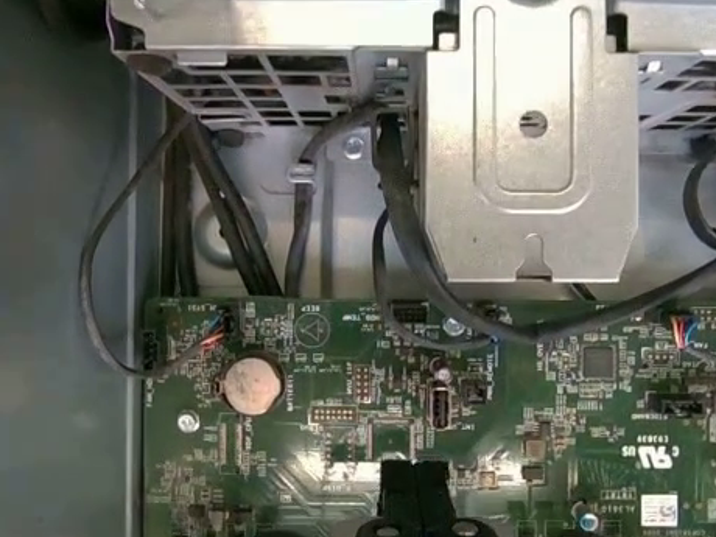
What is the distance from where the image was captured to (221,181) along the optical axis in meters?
0.227

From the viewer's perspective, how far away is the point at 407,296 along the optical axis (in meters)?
0.227

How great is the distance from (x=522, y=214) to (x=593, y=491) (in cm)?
13.1

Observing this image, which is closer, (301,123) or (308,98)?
(308,98)

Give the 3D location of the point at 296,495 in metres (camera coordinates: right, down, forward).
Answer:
(-0.022, 0.081, 0.222)

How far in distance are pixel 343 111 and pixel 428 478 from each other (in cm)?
11.8

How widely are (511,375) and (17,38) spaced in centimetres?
17.9

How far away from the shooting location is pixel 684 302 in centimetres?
21.8

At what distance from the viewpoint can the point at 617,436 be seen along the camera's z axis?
0.218m

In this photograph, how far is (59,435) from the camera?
0.172 meters

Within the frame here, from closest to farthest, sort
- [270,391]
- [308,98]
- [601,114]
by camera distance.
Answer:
[601,114], [308,98], [270,391]

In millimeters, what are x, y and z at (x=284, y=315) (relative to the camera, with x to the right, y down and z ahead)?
(-26, 16, 222)

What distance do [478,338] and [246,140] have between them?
115mm

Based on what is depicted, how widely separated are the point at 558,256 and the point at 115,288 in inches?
5.60

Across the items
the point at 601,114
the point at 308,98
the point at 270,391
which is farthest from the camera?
the point at 270,391

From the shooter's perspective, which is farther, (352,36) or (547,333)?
(547,333)

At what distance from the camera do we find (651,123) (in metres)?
0.211

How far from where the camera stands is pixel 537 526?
0.219m

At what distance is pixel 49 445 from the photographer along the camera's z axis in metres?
0.166

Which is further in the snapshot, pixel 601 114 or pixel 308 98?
pixel 308 98

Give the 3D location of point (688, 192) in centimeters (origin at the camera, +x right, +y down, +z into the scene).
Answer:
(11.3, -2.6, 20.6)

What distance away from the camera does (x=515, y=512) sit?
0.219 meters

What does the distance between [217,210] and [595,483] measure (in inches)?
6.62
